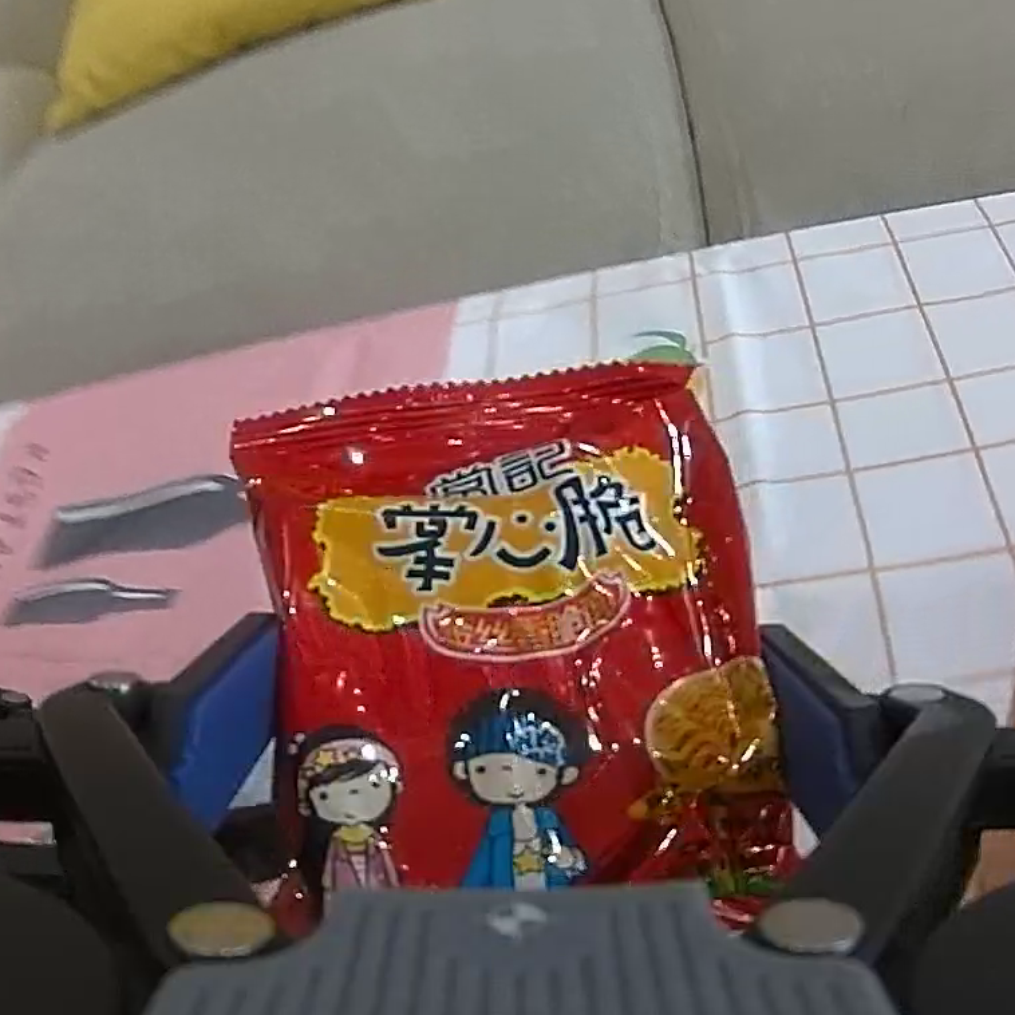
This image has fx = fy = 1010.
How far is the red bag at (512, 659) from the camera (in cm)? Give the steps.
True size ≈ 6.4 cm
Edge pixels: (279, 685), (755, 633)
Size in the image = √((755 − 279)² + (685 − 633)²) = 479 px
Distance from the camera = focal length × true size / size in the image = 1010 × 6.4 / 479 = 13.5 cm
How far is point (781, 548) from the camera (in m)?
0.334
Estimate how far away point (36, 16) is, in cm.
110.6
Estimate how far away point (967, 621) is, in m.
0.289
